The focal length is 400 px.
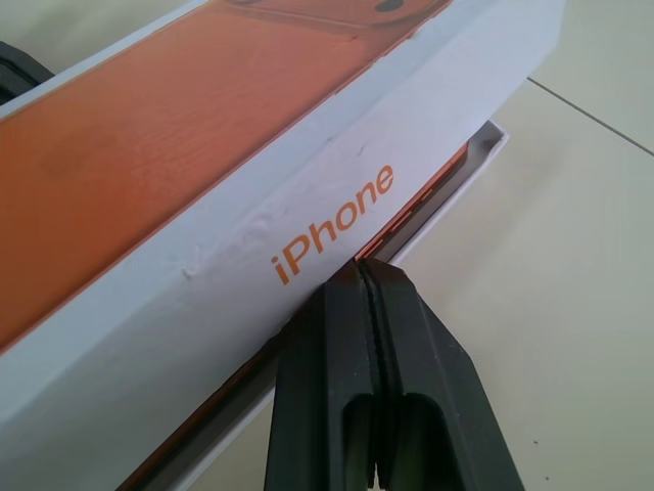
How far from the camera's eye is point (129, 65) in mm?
119

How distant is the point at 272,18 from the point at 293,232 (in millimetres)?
80

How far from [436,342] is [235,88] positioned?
2.74 inches

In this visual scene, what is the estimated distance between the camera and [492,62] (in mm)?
91

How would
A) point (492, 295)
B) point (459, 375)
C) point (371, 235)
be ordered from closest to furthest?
point (459, 375) < point (371, 235) < point (492, 295)

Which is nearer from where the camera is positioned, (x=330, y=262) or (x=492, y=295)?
(x=330, y=262)

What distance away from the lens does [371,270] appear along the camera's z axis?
8.1 cm

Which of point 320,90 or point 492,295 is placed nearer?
point 320,90

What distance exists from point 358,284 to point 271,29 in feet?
0.253

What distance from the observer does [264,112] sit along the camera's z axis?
83 millimetres

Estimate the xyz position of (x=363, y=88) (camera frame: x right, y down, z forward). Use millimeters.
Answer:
(7, -28, 72)

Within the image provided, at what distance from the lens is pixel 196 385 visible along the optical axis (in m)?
0.069

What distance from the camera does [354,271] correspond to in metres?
0.079

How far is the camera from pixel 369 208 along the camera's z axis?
80mm

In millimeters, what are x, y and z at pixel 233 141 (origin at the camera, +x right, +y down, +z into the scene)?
(-17, -20, 80)

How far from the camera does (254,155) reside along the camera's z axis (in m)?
0.068

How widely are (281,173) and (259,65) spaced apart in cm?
4.5

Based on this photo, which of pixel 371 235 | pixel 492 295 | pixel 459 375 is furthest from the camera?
pixel 492 295

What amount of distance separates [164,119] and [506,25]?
8.0cm

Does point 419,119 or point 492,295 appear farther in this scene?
point 492,295

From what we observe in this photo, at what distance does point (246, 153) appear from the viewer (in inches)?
3.00

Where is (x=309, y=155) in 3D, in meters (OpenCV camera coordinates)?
(-0.002, -0.014, 0.066)

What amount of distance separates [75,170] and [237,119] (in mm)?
38
